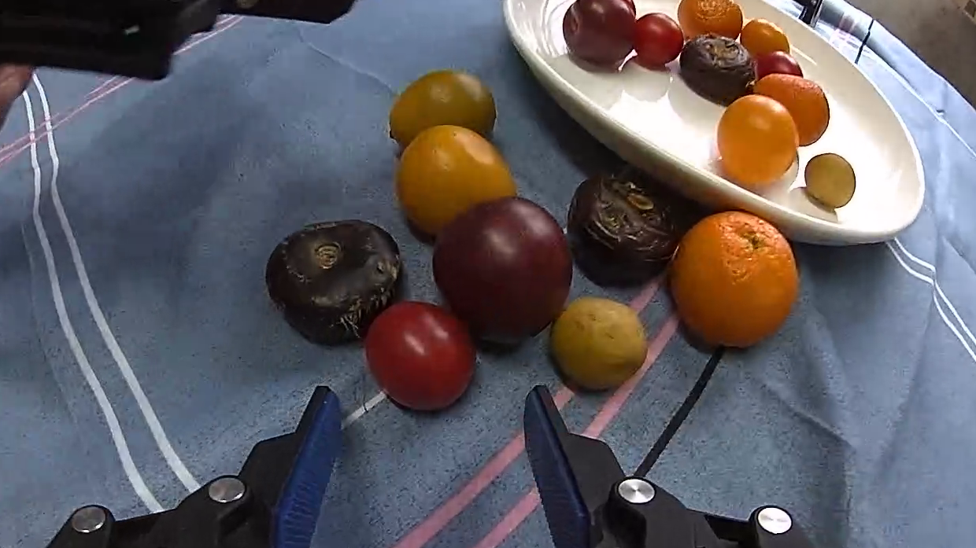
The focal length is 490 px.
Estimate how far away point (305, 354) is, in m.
0.14
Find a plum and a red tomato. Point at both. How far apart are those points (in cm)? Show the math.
Plum: at (502, 267), depth ≈ 12.7 cm
Red tomato: at (421, 354), depth ≈ 12.4 cm
Offset in the image plane ≈ 3.1 cm
Depth offset = 12.7 - 12.4 = 0.3 cm
Straight-line distance = √(offset in the image plane² + depth offset²) = √(3.1² + 0.3²) = 3.1 cm
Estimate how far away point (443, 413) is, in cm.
13.5
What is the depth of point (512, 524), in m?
0.12
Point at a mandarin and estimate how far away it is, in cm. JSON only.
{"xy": [734, 277], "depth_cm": 12.6}
